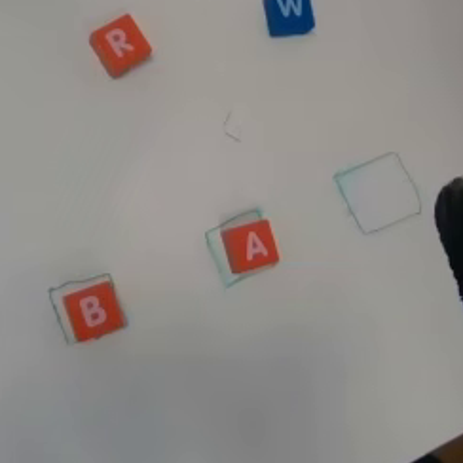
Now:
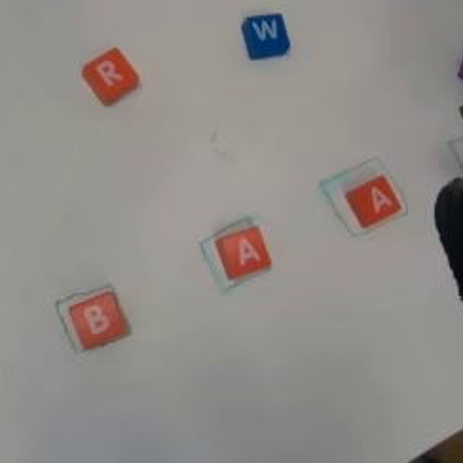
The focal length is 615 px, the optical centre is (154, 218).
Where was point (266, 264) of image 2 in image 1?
[274, 259]
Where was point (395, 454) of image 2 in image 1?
[388, 460]
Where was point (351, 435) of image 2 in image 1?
[346, 440]
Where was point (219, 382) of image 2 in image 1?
[215, 380]
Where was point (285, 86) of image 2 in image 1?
[305, 69]
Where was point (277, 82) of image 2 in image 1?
[297, 64]
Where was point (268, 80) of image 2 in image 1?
[288, 61]
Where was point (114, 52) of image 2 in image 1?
[126, 19]
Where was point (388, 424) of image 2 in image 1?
[383, 429]
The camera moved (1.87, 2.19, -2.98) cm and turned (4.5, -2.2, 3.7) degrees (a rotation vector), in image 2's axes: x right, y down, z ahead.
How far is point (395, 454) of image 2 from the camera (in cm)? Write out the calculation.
Same point in image 1: (388, 460)
Lens distortion: small
With the camera's turn undone = (388, 460) rotated by (-4.5, 2.2, -3.7) degrees = (442, 505)
Parallax in y = 505 − 454 = 51 px
Pixels from centre = 505 − 218 = 287 px
Depth = (focal length × move down − pixels from centre × move ahead) ÷ parallax = (615 × 2.19 − 287 × (-2.98)) ÷ 51 = (1346.85 − (-855.26)) ÷ 51 = 2202.11 ÷ 51 = 43.2 cm
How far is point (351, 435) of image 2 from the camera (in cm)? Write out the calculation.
Same point in image 1: (346, 440)
Lens distortion: small
With the camera's turn undone = (346, 440) rotated by (-4.5, 2.2, -3.7) degrees = (395, 485)
Parallax in y = 485 − 435 = 50 px
Pixels from centre = 485 − 218 = 267 px
Depth = (focal length × move down − pixels from centre × move ahead) ÷ parallax = (615 × 2.19 − 267 × (-2.98)) ÷ 50 = (1346.85 − (-795.66)) ÷ 50 = 2142.51 ÷ 50 = 42.9 cm
